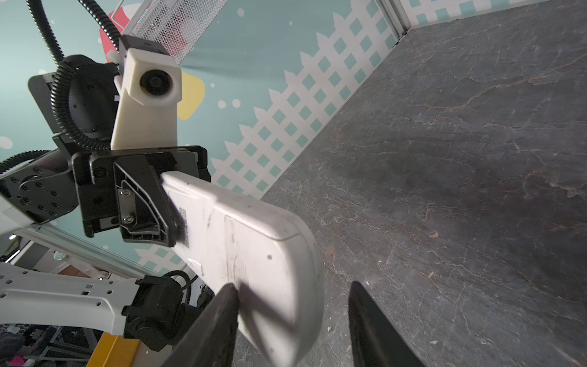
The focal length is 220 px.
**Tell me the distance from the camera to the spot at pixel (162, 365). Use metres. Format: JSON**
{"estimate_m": 0.061}

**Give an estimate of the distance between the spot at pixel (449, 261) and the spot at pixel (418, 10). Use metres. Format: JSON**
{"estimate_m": 0.570}

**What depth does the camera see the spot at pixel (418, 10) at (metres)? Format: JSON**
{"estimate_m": 0.517}

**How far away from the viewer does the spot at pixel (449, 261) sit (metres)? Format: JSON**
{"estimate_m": 0.221}

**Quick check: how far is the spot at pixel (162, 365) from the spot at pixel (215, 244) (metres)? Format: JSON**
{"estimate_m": 0.051}

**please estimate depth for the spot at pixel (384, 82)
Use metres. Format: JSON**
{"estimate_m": 0.483}

